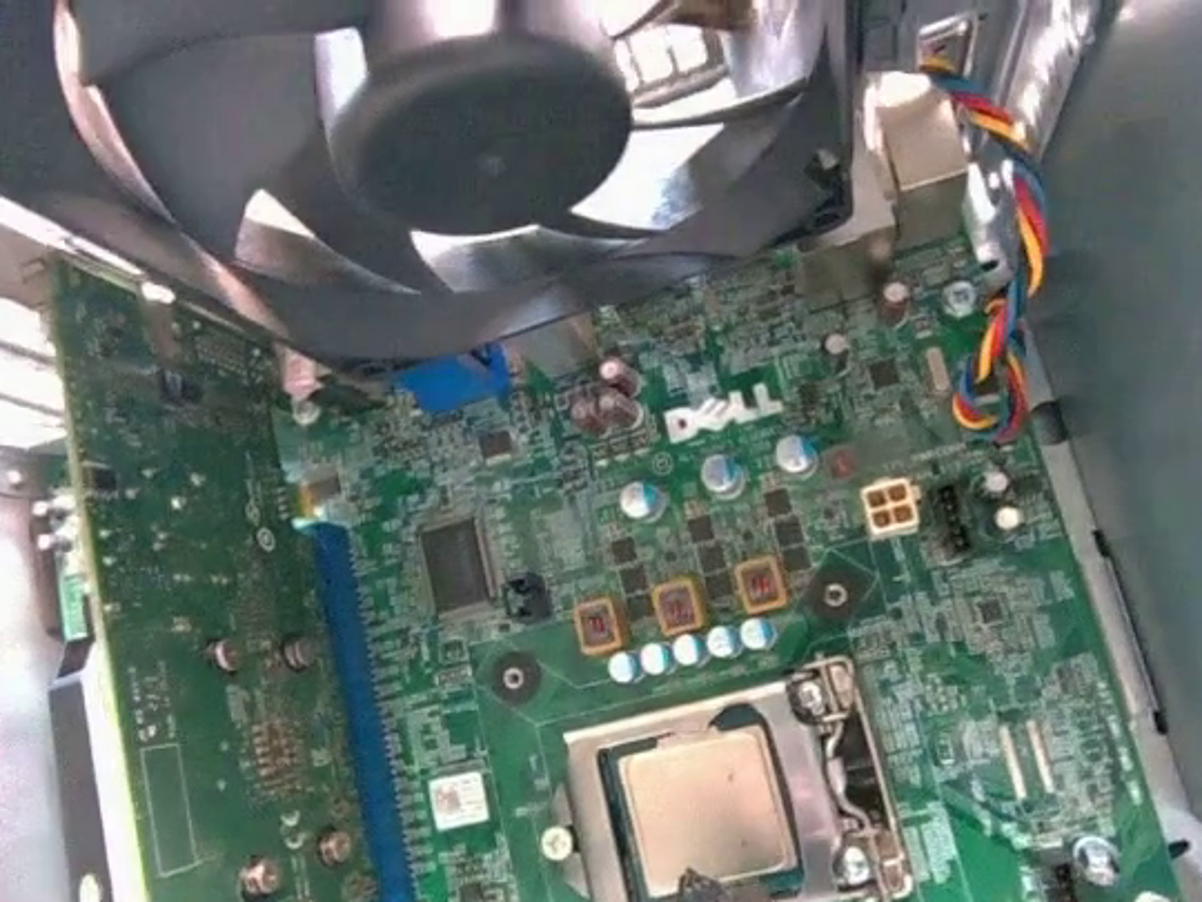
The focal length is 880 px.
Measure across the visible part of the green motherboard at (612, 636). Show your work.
Physical size ~ 18.4 cm
Edge pixels: (113, 669), (1090, 605)
Size in pixels = sqrt((1090 - 113)**2 + (669 - 605)**2) = 979 px
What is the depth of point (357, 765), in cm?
19.7
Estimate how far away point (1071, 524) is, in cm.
19.1
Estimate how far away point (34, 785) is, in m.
0.219
